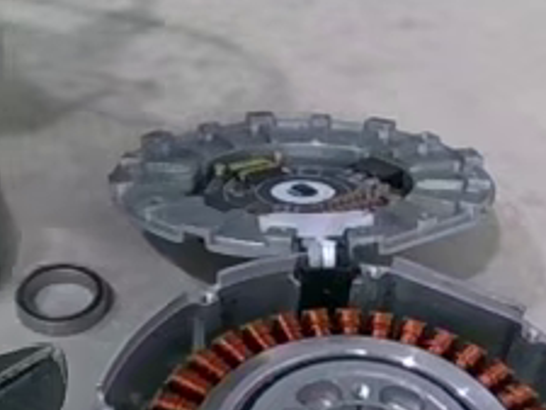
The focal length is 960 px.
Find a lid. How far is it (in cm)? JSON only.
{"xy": [260, 185], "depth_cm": 23.6}
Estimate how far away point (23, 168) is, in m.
0.258
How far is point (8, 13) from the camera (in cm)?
32.4
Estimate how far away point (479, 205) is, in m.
0.223
